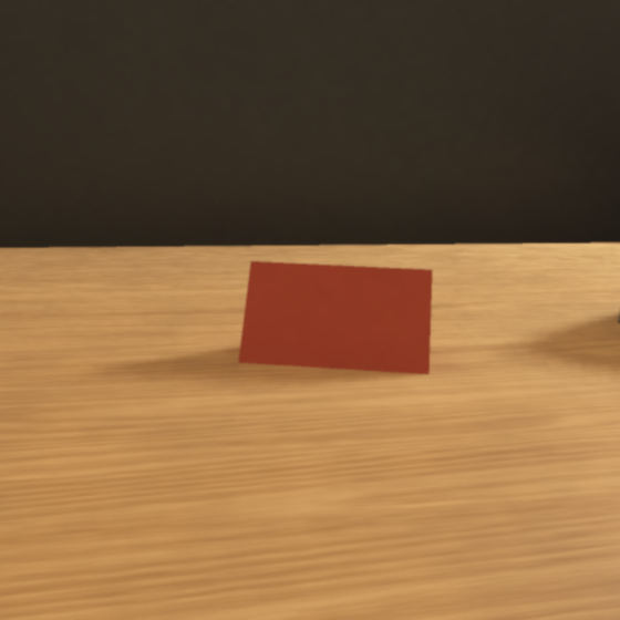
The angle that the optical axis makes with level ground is 14°.
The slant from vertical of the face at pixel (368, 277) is 34°.
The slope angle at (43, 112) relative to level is 90°.
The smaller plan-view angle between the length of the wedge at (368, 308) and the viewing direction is 84°.
